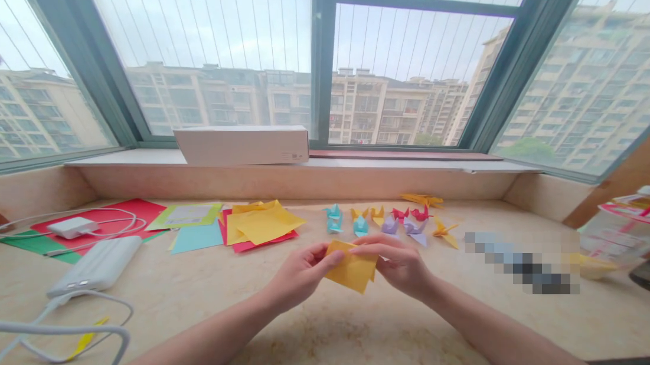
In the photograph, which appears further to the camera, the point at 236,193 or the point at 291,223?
the point at 236,193

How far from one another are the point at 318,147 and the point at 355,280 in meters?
0.714

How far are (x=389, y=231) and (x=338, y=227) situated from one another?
0.129m

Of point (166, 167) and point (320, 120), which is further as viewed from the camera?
point (320, 120)

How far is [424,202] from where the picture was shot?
65.4cm

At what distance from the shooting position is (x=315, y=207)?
2.003 feet

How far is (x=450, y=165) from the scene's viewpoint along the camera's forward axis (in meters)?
0.684

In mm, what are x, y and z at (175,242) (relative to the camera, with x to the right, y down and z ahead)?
(-337, 183, 418)

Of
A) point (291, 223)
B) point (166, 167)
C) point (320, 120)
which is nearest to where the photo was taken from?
point (291, 223)

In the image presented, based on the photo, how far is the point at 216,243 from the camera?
16.43 inches

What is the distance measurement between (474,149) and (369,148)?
52.0 centimetres

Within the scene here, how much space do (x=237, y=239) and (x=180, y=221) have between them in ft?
0.692

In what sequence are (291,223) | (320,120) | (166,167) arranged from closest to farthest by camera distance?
(291,223), (166,167), (320,120)

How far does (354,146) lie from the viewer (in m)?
0.859

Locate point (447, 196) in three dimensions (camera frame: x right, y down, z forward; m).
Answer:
(0.478, 0.074, 0.714)

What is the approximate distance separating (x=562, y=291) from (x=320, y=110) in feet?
2.988

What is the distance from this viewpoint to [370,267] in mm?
249

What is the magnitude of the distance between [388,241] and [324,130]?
0.679m

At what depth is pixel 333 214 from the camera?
539mm

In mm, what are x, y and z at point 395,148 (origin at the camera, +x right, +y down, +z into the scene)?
(327, -204, 872)

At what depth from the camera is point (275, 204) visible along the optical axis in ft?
1.872

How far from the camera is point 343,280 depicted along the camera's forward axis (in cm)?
25.0

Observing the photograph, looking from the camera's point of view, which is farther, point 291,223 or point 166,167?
point 166,167
